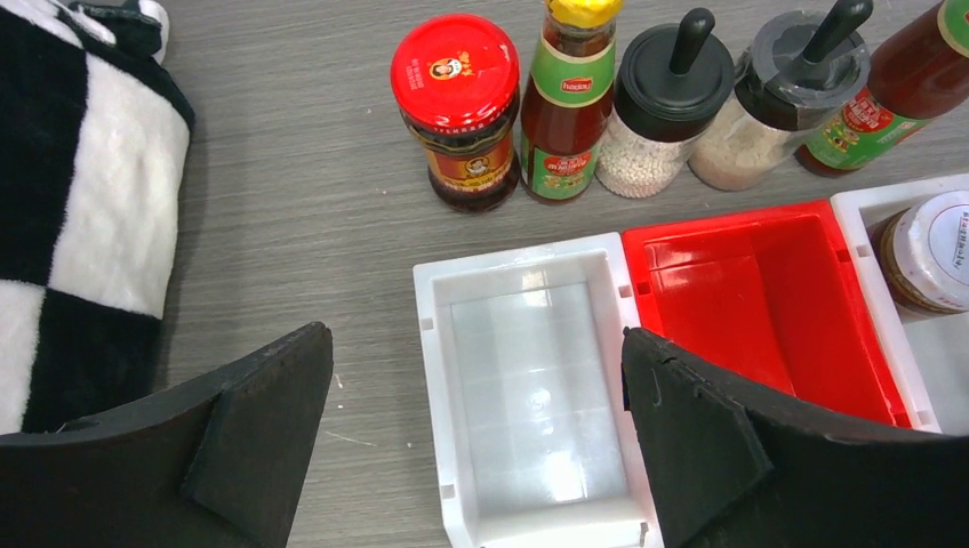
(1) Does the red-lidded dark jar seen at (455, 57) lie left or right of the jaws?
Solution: left
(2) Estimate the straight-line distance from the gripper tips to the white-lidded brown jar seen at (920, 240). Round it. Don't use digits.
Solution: twenty-five centimetres
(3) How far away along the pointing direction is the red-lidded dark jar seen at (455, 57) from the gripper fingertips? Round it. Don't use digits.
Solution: sixteen centimetres
